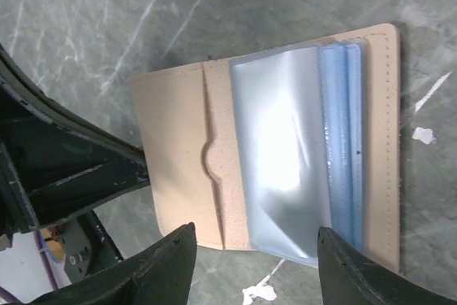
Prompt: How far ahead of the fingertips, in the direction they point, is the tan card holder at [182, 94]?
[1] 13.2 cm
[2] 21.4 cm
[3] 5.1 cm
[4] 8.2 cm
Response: 4

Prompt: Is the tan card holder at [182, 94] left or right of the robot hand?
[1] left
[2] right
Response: 1

